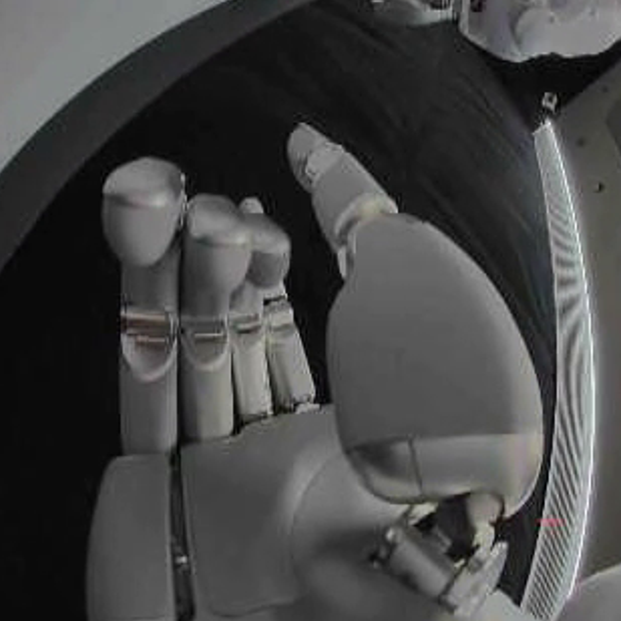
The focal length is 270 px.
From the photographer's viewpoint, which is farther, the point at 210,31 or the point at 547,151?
the point at 547,151

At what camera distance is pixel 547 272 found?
4.153 feet

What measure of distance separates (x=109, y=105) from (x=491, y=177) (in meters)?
1.561

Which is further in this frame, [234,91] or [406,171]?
[406,171]

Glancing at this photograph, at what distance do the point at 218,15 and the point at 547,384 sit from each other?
65.87 inches

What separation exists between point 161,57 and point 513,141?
2.189 metres

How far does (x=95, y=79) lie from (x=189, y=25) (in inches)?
4.02

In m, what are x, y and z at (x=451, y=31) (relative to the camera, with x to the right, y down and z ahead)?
(1.131, -1.725, 1.473)

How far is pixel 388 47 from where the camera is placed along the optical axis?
102.7 centimetres

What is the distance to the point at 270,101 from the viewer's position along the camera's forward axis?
0.718m

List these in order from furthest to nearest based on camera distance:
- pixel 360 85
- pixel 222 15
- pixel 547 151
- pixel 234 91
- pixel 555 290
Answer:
1. pixel 547 151
2. pixel 555 290
3. pixel 360 85
4. pixel 234 91
5. pixel 222 15

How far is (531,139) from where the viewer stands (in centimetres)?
170.7

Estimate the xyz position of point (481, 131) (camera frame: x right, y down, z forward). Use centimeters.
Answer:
(100.4, -79.8, 123.3)

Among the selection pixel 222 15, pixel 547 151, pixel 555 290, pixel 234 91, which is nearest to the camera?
pixel 222 15

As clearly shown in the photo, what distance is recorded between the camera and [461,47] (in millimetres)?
1461

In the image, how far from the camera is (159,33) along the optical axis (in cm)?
14.8

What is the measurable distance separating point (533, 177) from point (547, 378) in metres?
1.229

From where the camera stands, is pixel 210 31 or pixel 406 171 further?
pixel 406 171

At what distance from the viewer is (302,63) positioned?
0.794m

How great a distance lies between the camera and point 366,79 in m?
0.904

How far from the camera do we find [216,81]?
65.0cm

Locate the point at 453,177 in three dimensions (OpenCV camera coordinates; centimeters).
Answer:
(61.7, -43.9, 100.1)

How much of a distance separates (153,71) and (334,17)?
1.185m
